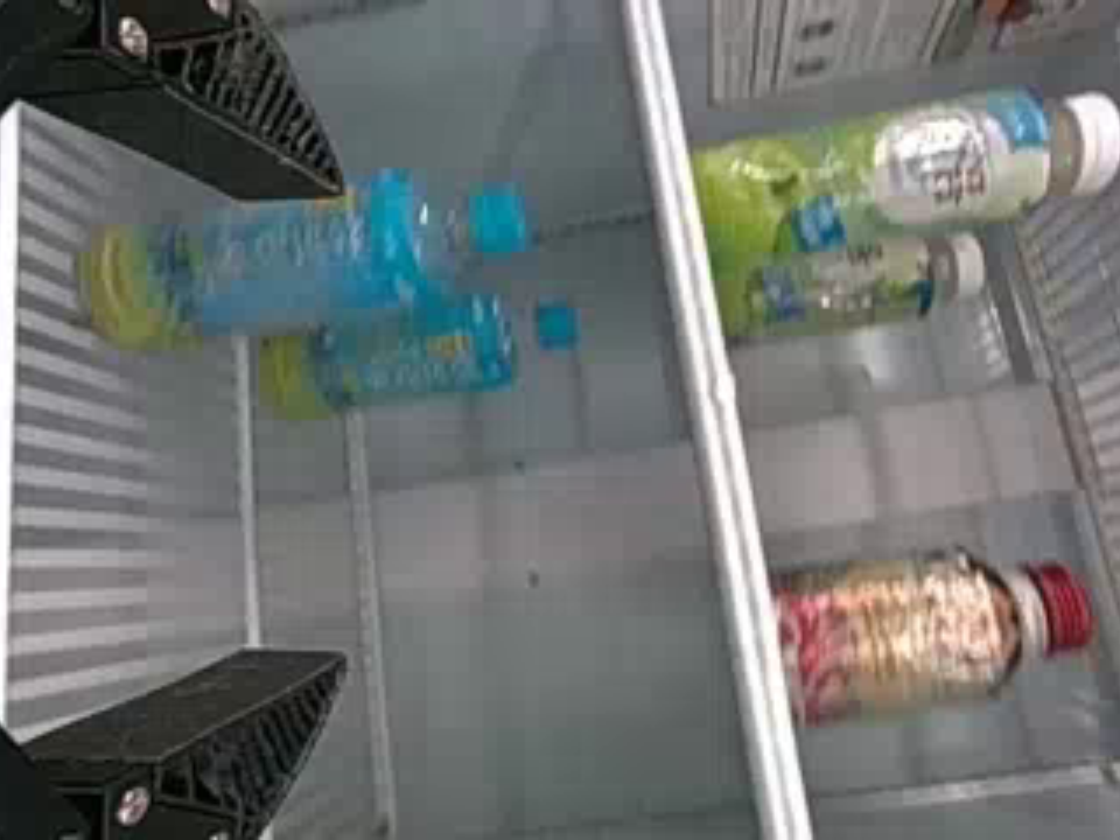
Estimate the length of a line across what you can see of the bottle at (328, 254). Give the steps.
Physical size ≈ 20.7 cm
Opposite edges: (88, 304), (523, 214)
Size in the image = √((523 − 88)² + (304 − 214)²) = 444 px
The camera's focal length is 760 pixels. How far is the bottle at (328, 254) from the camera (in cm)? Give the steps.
Distance from the camera = focal length × physical size / size in the image = 760 × 20.7 / 444 = 35.4 cm
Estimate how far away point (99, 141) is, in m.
0.386
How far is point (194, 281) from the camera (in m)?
0.347
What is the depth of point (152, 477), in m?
0.388
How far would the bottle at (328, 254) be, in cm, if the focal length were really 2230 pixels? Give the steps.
Distance from the camera = focal length × physical size / size in the image = 2230 × 20.7 / 444 = 104.0 cm
